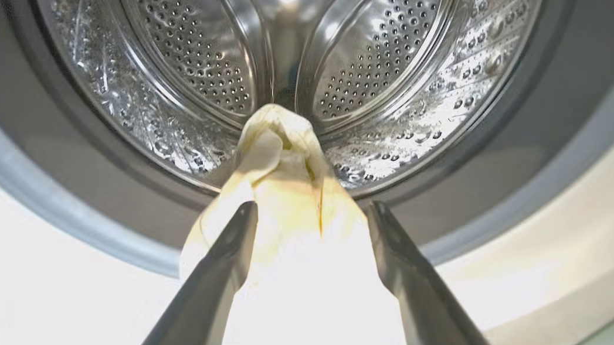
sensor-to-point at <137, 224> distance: 17.7 cm
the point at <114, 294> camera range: 20.5 cm
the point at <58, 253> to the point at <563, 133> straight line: 29.9 cm
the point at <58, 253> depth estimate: 17.7 cm
